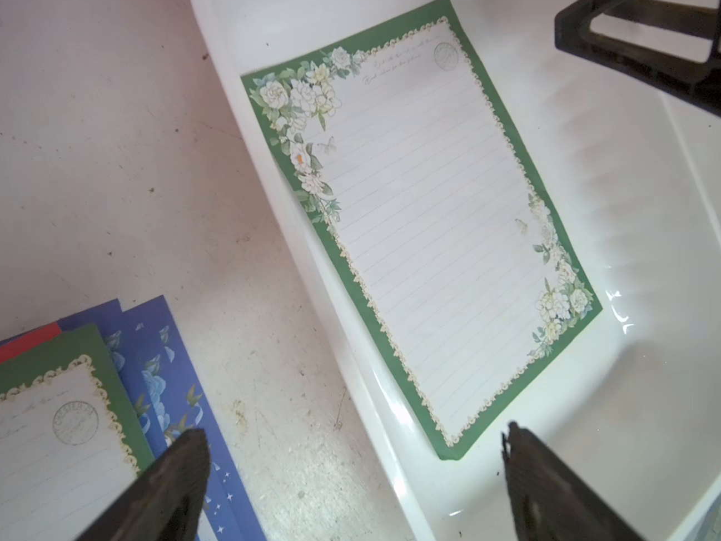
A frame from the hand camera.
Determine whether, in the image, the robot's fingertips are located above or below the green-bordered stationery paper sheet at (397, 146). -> The robot's fingertips appear below the green-bordered stationery paper sheet at (397, 146) in the image.
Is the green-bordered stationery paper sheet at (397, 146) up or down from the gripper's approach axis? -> Shift up.
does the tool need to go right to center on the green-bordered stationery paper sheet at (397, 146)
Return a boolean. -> True
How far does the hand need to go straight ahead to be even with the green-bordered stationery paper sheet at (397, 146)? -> Close to 7.2 inches.
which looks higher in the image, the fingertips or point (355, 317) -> In the image, point (355, 317) appears higher than the fingertips.
